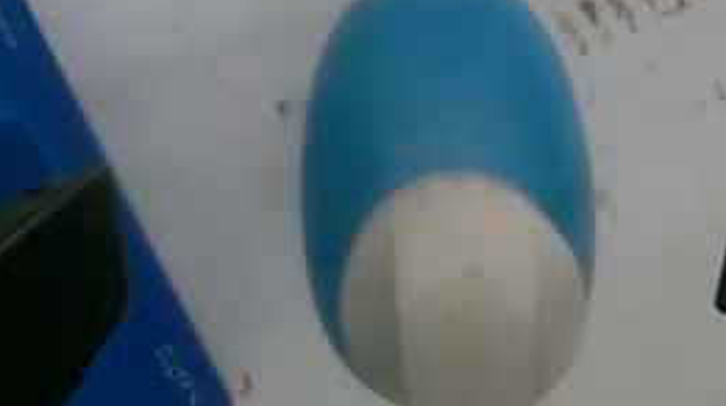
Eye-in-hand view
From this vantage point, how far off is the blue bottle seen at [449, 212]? Its depth is about 0.078 metres.
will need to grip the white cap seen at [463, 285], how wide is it Around 0.031 metres across.
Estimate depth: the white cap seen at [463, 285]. Roughly 0.073 metres from the viewpoint.
